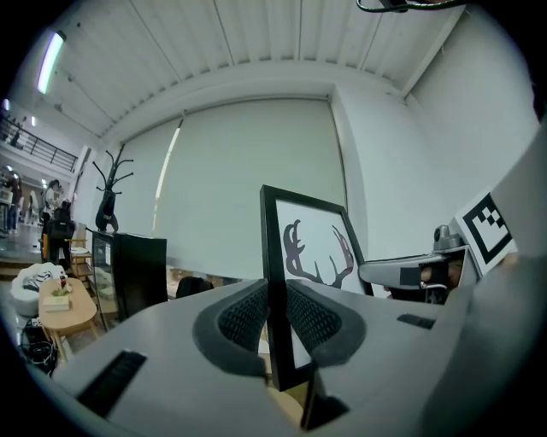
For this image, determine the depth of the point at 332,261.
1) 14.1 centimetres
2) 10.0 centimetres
1) 14.1 centimetres
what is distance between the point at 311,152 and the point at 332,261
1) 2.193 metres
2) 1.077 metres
2) 1.077 metres
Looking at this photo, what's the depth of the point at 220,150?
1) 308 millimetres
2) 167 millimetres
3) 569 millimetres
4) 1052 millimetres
4) 1052 millimetres
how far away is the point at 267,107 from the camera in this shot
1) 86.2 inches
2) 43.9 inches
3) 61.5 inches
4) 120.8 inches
2) 43.9 inches
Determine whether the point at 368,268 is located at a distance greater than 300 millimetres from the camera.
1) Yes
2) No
2) No
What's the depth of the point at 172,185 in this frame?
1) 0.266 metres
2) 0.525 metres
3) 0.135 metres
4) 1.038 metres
4) 1.038 metres
